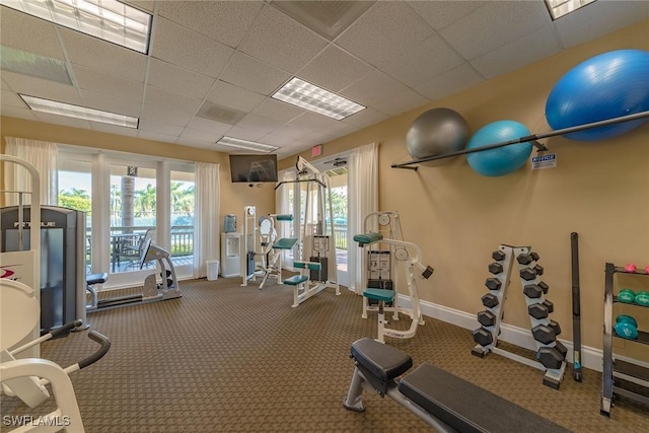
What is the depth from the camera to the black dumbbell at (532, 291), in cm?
214.8
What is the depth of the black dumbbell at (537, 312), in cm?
210.5
